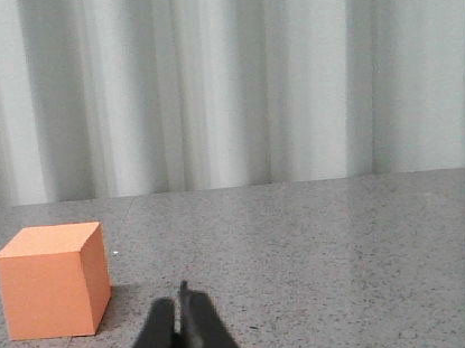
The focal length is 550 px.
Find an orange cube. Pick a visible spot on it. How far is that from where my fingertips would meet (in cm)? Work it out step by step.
Where the fingertips would meet: pixel (185, 336), depth ≈ 11.7 cm
Orange cube: pixel (52, 267), depth ≈ 37.2 cm
Ahead = object depth - fingertip depth = 37.2 - 11.7 = 25.5 cm
Right of the fingertips ≈ -8.3 cm
Down from the fingertips ≈ 2.4 cm
Total distance = √(ahead² + right² + down²) = √(25.5² + (-8.3)² + 2.4²) = 26.9 cm
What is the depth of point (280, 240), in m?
0.52
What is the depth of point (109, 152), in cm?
73.0
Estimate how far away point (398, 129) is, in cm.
72.0
